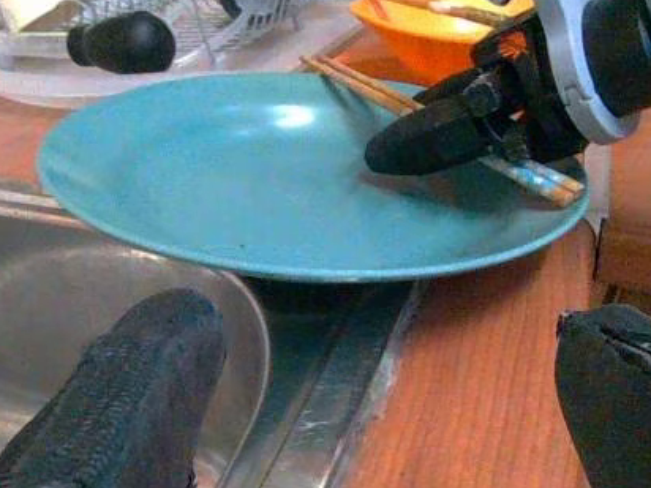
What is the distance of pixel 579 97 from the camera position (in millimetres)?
238

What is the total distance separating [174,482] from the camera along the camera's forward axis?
0.256ft

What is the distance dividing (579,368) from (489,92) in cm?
18.0

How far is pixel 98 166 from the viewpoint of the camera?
285mm

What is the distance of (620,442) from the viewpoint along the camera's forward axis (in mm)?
80

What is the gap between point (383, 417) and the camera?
0.660 feet

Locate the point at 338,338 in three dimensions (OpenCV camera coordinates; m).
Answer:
(0.005, 0.034, 0.229)

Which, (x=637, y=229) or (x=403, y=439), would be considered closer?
(x=403, y=439)

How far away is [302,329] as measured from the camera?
0.236 meters

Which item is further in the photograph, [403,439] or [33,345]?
[33,345]

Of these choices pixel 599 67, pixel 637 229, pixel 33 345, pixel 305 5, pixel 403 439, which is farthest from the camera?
pixel 305 5

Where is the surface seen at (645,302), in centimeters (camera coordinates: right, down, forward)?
(16.4, 3.0, 32.5)

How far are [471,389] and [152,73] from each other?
1.127 ft

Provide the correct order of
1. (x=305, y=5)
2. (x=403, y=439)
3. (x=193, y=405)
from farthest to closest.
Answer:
(x=305, y=5), (x=403, y=439), (x=193, y=405)

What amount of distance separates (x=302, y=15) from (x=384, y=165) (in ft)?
1.345

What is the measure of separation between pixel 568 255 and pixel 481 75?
0.283 feet

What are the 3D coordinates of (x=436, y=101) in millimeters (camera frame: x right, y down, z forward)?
(48, -61, 278)

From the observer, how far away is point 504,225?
26.6 cm

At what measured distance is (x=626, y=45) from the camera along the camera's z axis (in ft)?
0.748

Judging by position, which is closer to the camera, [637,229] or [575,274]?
[575,274]

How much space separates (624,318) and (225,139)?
277 millimetres

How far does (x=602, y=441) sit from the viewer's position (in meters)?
0.085
